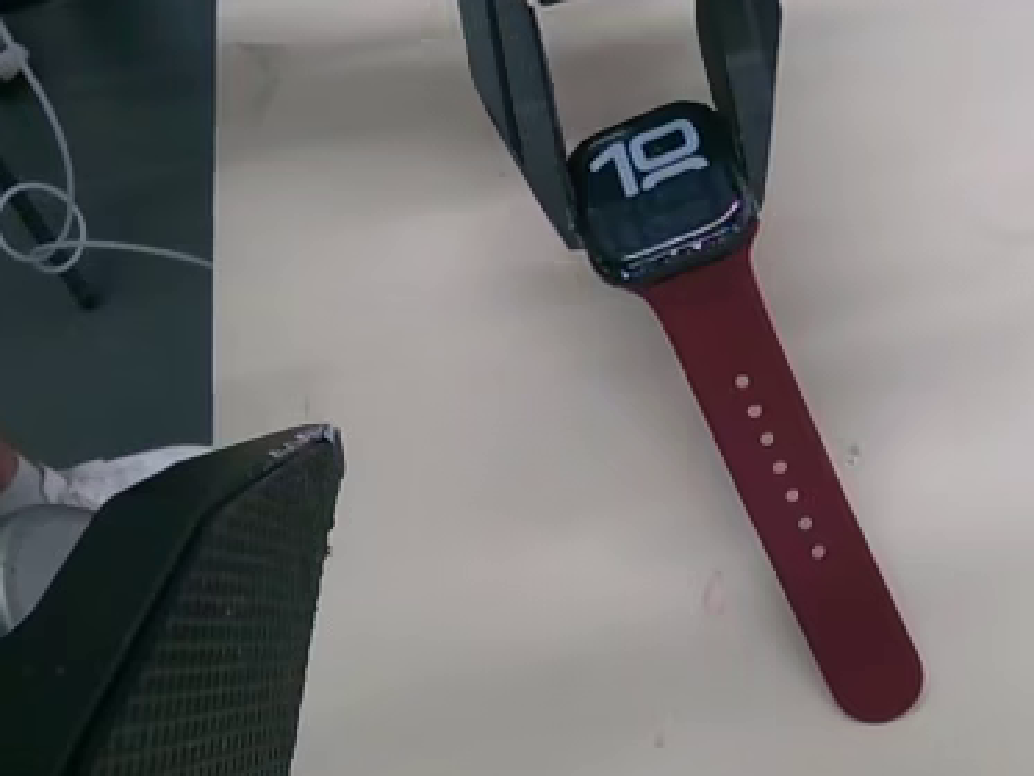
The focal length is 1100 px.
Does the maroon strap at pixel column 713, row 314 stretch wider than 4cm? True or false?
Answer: false
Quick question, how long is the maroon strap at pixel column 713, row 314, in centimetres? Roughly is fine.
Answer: approx. 10cm
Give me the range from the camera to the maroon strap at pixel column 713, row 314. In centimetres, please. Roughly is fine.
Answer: approx. 21cm
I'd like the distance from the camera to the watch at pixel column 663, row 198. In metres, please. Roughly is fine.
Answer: approx. 0.20m
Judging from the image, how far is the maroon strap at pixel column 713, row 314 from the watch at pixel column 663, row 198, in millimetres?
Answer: approx. 25mm
